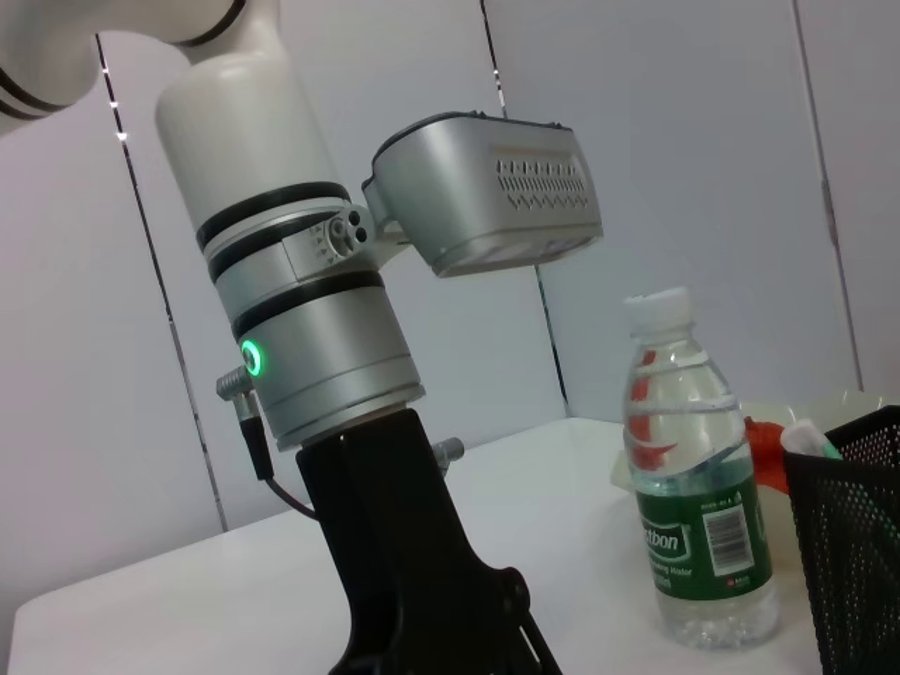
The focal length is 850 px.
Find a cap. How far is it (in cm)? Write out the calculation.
Pixel: (664, 310)
Opposite edges: (629, 317), (691, 304)
Apparent size = √((691 - 629)² + (317 - 304)²) = 63 px
Actual size ≈ 3.0 cm
Depth = focal length × actual size / apparent size = 850 × 3.0 / 63 = 40.5 cm
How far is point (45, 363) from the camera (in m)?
0.809
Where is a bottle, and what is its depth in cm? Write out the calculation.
Pixel: (685, 436)
Opposite edges: (655, 294), (729, 648)
Apparent size = √((729 - 655)² + (648 - 294)²) = 362 px
Actual size ≈ 17.8 cm
Depth = focal length × actual size / apparent size = 850 × 17.8 / 362 = 41.8 cm
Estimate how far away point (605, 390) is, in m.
0.933
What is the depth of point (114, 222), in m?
0.825
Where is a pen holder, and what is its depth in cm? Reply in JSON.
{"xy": [845, 502], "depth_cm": 33.3}
